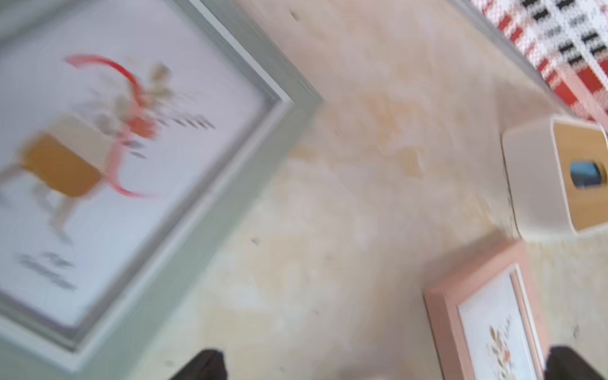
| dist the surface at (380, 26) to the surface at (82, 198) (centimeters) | 25.5 |
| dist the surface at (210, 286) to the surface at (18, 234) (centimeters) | 8.2 |
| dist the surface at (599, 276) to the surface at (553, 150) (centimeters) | 28.5 |
